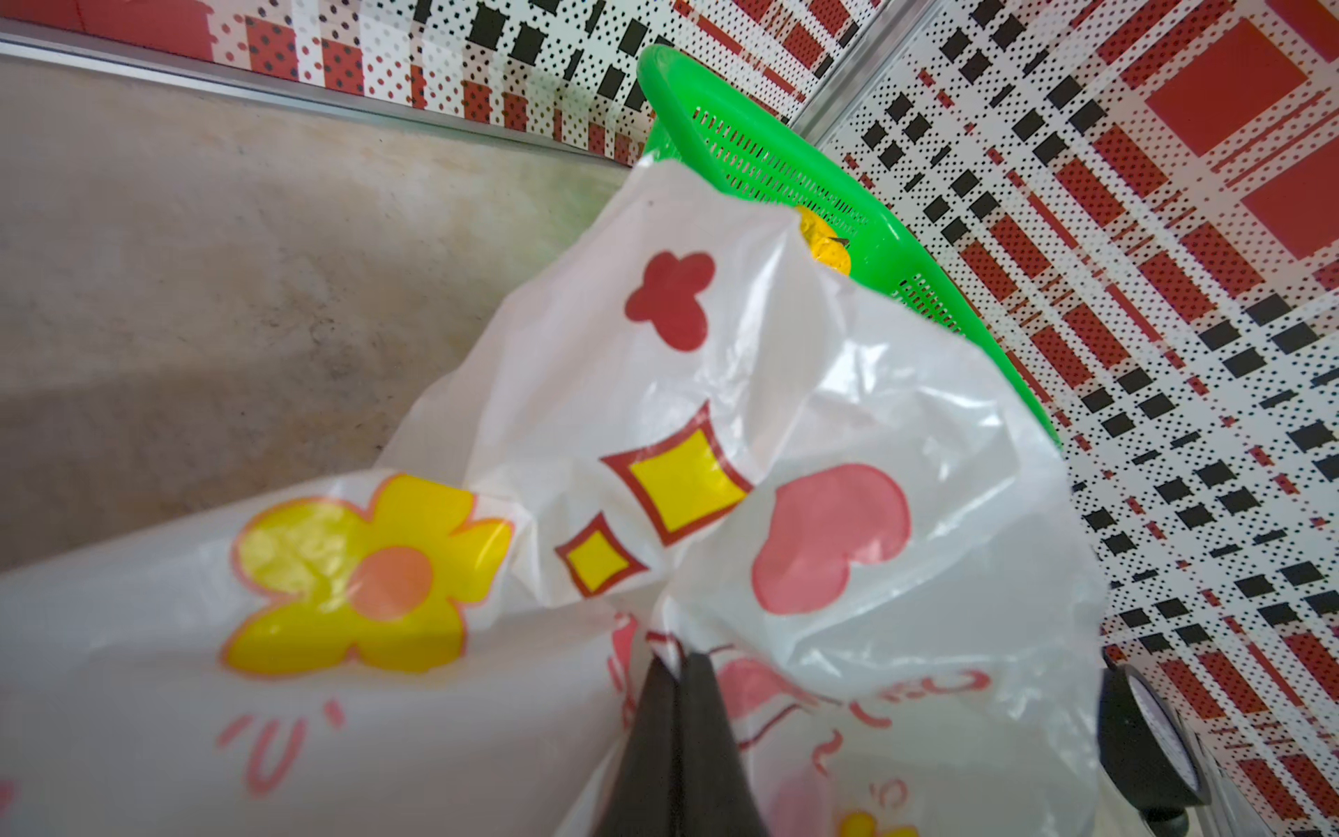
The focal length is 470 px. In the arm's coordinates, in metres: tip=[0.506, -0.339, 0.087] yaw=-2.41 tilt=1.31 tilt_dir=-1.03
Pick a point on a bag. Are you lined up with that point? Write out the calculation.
Bag: pixel (685, 341)
Where the gripper would land if lowered straight down: (675, 679)
Offset right in the image ≈ -0.029 m, after correcting for the viewing angle (in raw pixels, the point is right of the landing spot)
Offset up in the image ≈ 0.035 m
Image right, in the arm's axes = (cos(yaw), sin(yaw)) = (cos(-2.41), sin(-2.41)) = (-0.744, -0.668)
Image up, in the arm's axes = (-sin(yaw), cos(yaw)) = (0.668, -0.744)
Move = offset right * image right + offset up * image up = -0.029 * (-0.744, -0.668) + 0.035 * (0.668, -0.744) = (0.045, -0.007) m
Target = tip + move = (0.506, -0.339) + (0.045, -0.007) = (0.551, -0.346) m
Distance to move = sqrt(0.045^2 + (-0.007)^2) = 0.046 m
Lined up (within 0.02 m)? 0.046 >= 0.02, so no
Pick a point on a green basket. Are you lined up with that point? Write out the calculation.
Green basket: pixel (741, 146)
Where the gripper would land if lowered straight down: (675, 679)
Offset right in the image ≈ 0.043 m
Offset up in the image ≈ 0.324 m
Image right, in the arm's axes = (cos(yaw), sin(yaw)) = (cos(-2.41), sin(-2.41)) = (-0.744, -0.668)
Image up, in the arm's axes = (-sin(yaw), cos(yaw)) = (0.668, -0.744)
Move = offset right * image right + offset up * image up = 0.043 * (-0.744, -0.668) + 0.324 * (0.668, -0.744) = (0.184, -0.270) m
Target = tip + move = (0.506, -0.339) + (0.184, -0.270) = (0.690, -0.609) m
Distance to move = sqrt(0.184^2 + (-0.270)^2) = 0.327 m
Lined up (within 0.02 m)? 0.327 >= 0.02, so no
